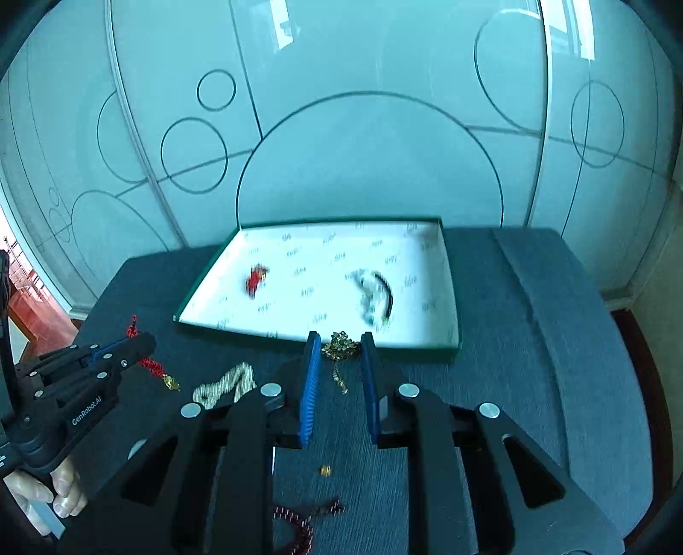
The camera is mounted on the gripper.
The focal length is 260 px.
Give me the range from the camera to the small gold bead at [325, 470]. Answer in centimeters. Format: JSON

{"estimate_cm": 17.5}

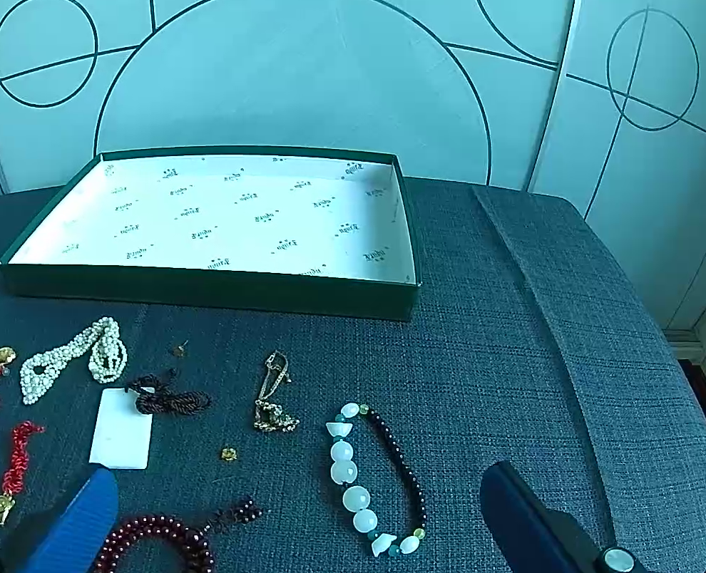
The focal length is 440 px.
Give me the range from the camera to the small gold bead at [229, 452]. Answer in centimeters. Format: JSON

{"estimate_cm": 21.5}

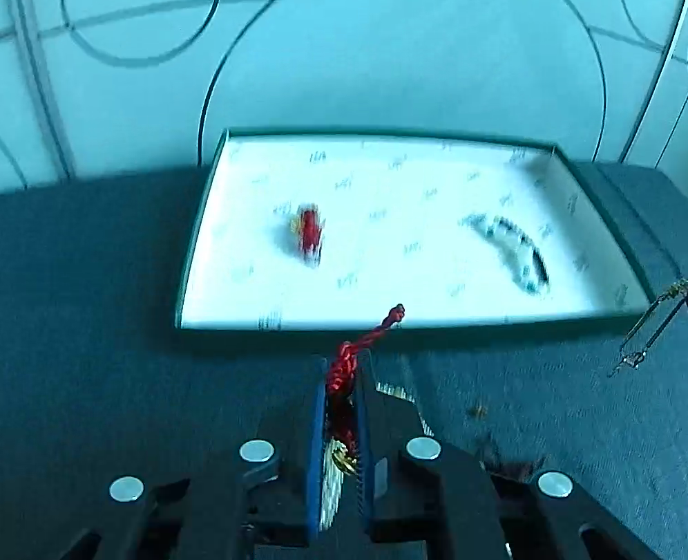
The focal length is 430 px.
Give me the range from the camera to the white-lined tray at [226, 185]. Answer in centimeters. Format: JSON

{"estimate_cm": 34.5}

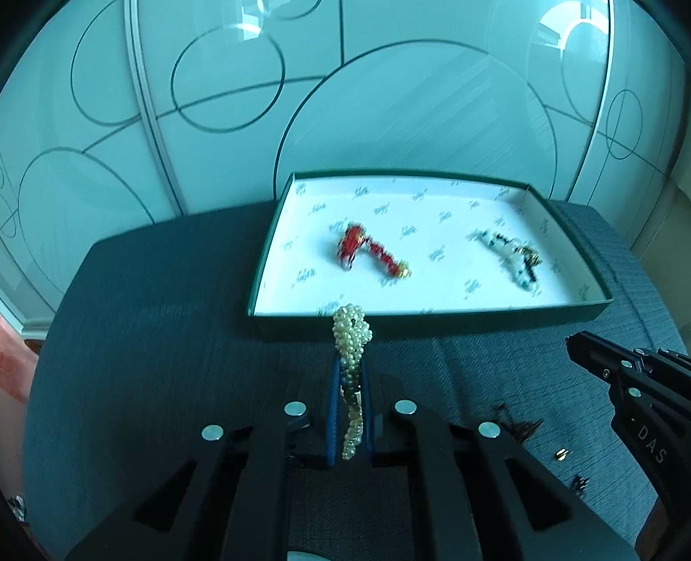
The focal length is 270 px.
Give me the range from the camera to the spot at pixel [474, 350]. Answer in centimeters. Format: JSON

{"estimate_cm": 18.4}

